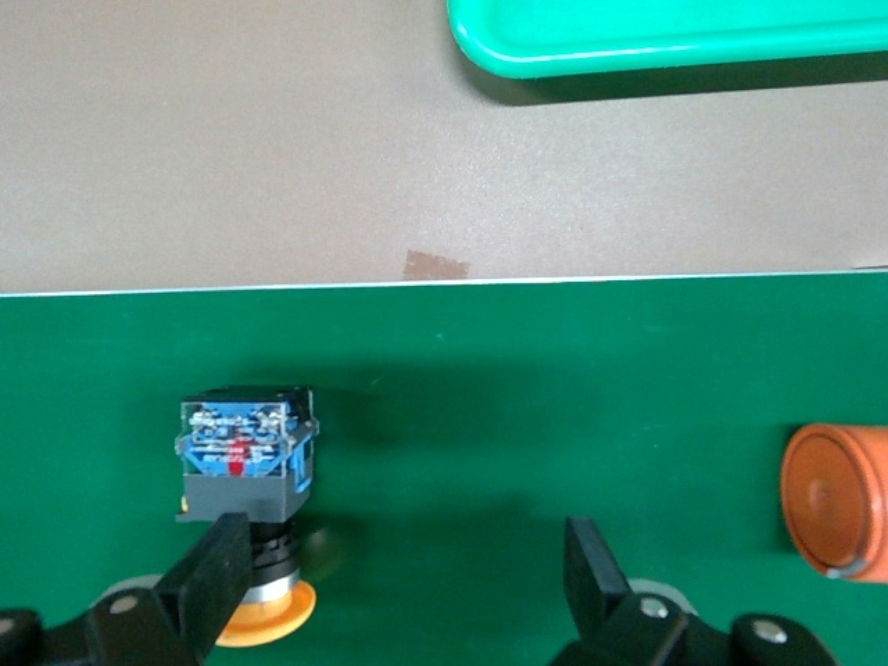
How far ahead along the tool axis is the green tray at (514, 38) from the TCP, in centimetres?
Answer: 9.3 centimetres
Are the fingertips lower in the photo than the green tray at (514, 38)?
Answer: yep
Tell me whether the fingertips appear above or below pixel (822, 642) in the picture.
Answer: above
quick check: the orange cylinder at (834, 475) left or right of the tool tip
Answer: right
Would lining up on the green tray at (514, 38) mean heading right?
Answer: yep
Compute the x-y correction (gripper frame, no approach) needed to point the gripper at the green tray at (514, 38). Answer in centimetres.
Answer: 4.1 centimetres right, then 18.2 centimetres up
